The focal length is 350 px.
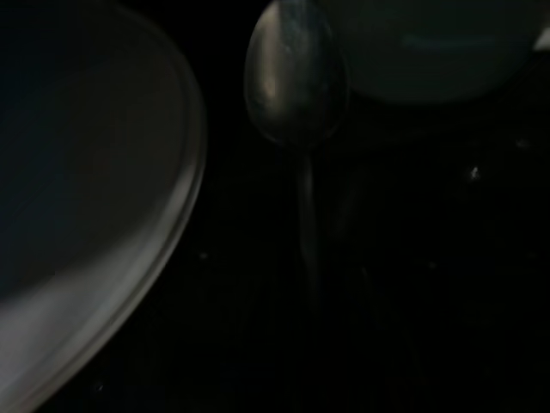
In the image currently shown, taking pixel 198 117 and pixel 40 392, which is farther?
pixel 198 117

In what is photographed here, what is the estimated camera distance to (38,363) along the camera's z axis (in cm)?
12.0

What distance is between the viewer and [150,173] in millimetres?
136

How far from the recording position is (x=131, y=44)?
17.1cm

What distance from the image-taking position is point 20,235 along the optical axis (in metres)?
0.149

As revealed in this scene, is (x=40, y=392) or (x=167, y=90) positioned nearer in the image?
(x=40, y=392)

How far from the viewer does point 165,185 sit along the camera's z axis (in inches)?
5.15

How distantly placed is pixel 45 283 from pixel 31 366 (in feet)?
0.096

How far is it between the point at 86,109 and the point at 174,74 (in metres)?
0.048

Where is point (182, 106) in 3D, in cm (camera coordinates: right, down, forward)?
(-4.0, -4.3, 14.6)

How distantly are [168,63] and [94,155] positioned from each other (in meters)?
0.054

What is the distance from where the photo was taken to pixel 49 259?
0.138m

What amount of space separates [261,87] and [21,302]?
0.117 m

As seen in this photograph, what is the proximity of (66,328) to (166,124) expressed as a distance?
8.5cm

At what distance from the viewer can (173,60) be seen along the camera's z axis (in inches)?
6.24

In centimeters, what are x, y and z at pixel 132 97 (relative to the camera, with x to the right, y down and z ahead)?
(-6.7, -5.1, 15.9)

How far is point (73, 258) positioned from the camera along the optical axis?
0.136 metres

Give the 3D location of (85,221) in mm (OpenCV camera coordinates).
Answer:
(-83, 6, 149)

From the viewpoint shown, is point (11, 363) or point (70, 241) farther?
point (70, 241)

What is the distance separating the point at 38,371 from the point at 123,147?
0.087m

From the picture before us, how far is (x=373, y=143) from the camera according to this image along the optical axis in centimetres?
12.4
